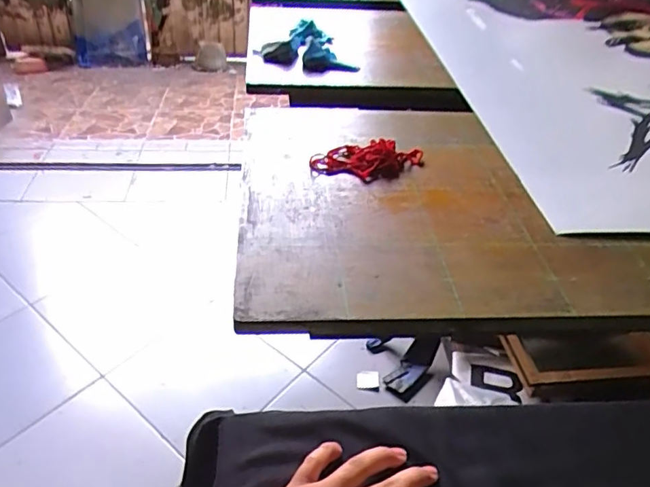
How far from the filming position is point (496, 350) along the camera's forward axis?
121.4 cm

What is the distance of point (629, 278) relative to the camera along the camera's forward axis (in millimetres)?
503

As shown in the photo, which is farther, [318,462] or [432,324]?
[432,324]

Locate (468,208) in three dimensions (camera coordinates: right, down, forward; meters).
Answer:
(0.156, -0.038, 0.575)

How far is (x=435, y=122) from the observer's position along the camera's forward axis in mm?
730

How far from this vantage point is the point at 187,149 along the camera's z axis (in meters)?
2.324

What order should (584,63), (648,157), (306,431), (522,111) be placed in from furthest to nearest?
(584,63)
(522,111)
(648,157)
(306,431)

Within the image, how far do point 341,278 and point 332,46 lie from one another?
0.585m

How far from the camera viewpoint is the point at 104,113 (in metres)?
2.658

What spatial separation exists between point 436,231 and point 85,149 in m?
2.096

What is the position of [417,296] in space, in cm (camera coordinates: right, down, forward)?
(8.1, 4.7, 46.3)

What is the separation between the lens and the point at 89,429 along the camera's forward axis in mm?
1372

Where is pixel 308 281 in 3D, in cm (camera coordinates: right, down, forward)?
(-1.5, 3.4, 47.3)

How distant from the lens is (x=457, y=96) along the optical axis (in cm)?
80.3

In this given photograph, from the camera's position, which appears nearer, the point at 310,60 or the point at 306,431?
the point at 306,431

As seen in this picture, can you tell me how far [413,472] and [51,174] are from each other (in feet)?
7.076

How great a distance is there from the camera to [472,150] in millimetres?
659

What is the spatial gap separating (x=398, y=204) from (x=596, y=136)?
0.324 m

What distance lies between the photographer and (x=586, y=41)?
0.916 m

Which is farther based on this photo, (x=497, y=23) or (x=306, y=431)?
(x=497, y=23)

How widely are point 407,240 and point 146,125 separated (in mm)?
2320

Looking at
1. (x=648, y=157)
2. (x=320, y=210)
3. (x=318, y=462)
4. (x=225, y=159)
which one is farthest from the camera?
(x=225, y=159)

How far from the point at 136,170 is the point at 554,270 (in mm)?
1938
